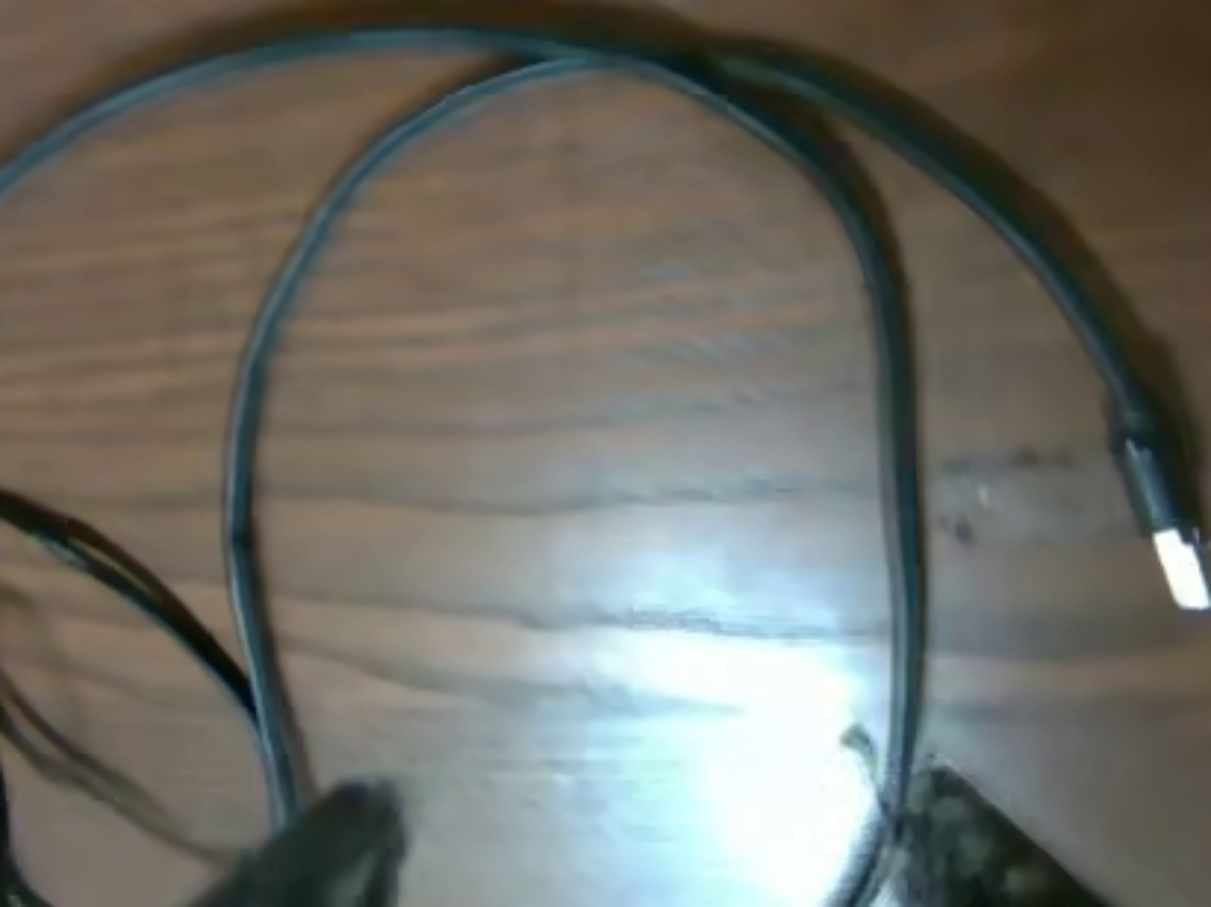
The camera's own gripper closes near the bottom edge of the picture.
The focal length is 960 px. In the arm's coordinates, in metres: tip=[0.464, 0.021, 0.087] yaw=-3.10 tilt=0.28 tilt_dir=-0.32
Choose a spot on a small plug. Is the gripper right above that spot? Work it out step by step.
Small plug: pixel (1159, 487)
Where the gripper would land: (759, 552)
Gap right in the image ≈ 0.064 m
Gap up in the image ≈ 0.021 m
Image right, in the arm's axes = (cos(yaw), sin(yaw)) = (cos(-3.10), sin(-3.10)) = (-0.999, -0.042)
Image up, in the arm's axes = (-sin(yaw), cos(yaw)) = (0.042, -0.999)
Move = gap right × image right + gap up × image up = 0.064 × (-0.999, -0.042) + 0.021 × (0.042, -0.999) = (-0.063, -0.024) m
Goal = tip + move = (0.464, 0.021) + (-0.063, -0.024) = (0.401, -0.003) m
Length of the move = √((-0.063)² + (-0.024)²) = 0.067 m
Lined up (within 0.02 m)? 0.067 ≥ 0.02, so no
